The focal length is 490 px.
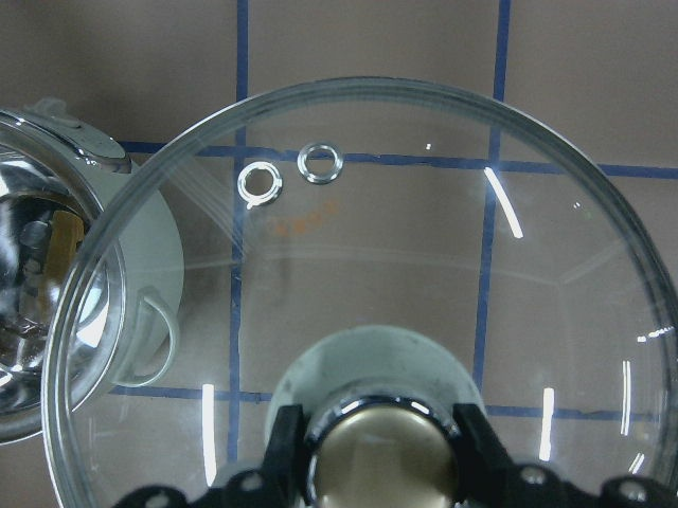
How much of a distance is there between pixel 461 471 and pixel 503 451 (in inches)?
0.79

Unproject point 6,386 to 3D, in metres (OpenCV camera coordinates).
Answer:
(-0.264, 0.104, 0.387)

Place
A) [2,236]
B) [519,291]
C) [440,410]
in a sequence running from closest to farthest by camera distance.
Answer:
1. [440,410]
2. [2,236]
3. [519,291]

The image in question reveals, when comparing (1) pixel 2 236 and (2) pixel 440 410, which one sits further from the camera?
(1) pixel 2 236

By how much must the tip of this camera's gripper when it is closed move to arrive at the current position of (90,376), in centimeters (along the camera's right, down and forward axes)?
(-19.1, 2.9, 19.1)

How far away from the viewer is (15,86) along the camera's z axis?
454 millimetres

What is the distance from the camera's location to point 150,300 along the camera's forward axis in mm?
359

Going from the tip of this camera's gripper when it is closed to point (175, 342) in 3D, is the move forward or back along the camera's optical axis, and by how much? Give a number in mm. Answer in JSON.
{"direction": "forward", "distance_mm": 203}

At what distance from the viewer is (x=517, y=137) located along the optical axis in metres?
0.185

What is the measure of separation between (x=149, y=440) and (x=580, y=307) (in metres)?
0.437

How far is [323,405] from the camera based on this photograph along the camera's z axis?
13.3 cm

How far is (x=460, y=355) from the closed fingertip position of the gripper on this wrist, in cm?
33.8

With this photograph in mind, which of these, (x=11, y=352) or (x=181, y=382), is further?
(x=181, y=382)

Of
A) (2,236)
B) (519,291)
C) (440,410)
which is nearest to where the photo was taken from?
(440,410)

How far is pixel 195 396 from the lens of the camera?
0.490 m

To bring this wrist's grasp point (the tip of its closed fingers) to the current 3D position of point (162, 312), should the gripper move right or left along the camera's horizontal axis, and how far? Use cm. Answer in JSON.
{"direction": "left", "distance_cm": 14.2}

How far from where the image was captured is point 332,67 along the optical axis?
0.448 metres

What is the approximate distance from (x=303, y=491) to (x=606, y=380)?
431 mm

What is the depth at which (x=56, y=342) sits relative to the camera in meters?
0.185

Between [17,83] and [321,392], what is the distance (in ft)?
1.551

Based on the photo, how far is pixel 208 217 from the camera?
449mm

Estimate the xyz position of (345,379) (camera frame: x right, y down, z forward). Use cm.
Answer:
(0.2, 3.6, 14.2)

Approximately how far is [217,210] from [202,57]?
140mm

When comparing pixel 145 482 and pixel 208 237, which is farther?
pixel 145 482

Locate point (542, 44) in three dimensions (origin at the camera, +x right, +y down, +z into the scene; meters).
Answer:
(0.183, -0.190, 0.443)

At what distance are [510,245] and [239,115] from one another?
34.1 cm

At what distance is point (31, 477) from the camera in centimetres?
49.9
